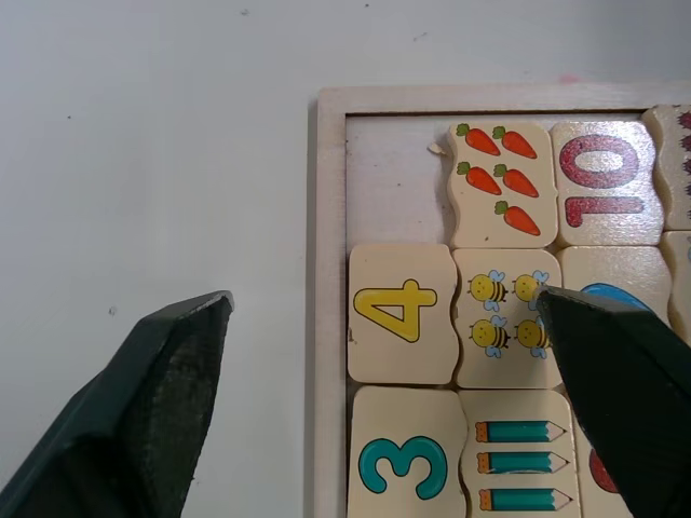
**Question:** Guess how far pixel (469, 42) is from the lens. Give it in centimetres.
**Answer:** About 13 centimetres from the camera.

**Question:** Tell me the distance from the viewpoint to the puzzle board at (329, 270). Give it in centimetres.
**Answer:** It's about 12 centimetres away.

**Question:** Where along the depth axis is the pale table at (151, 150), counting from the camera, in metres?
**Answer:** The camera is 0.13 metres from the pale table at (151, 150).

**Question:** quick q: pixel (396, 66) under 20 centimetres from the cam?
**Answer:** yes

